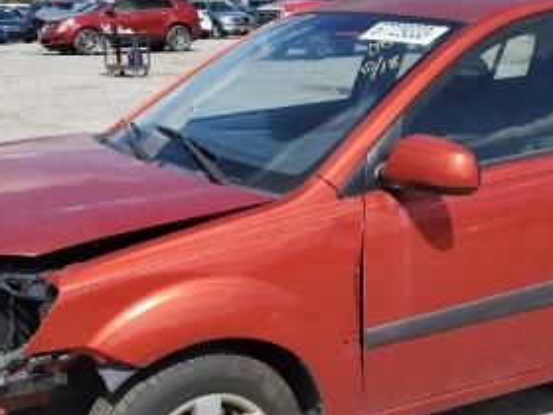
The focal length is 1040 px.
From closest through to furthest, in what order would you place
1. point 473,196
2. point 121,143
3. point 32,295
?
point 32,295 < point 473,196 < point 121,143

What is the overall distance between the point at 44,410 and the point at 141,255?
1.97 ft

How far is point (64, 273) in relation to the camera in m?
2.93

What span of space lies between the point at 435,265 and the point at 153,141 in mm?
1251

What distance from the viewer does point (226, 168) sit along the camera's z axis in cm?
355

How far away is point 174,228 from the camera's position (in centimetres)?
311

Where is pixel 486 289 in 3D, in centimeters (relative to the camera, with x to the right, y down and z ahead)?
(71, 28, 350)

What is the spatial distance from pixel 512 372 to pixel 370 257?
819 millimetres

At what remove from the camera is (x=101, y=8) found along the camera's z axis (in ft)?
97.8

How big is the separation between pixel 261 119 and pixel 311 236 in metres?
0.87

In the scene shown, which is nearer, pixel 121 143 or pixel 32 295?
pixel 32 295

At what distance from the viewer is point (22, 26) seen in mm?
40015

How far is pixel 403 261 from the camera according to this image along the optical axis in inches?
131

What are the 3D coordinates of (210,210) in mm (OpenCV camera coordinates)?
(-197, 10, 3143)

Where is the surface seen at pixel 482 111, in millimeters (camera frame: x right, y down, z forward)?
(712, -330, 3587)

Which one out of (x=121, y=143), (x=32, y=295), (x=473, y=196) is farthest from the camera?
(x=121, y=143)

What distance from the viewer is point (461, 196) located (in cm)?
338

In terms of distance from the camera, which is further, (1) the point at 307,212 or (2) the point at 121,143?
(2) the point at 121,143

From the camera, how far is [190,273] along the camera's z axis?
302cm

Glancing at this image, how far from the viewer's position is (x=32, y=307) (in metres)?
3.04

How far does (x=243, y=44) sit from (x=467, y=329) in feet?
5.66

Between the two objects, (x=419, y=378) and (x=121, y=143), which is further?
(x=121, y=143)

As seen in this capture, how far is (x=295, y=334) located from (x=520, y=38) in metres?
1.41
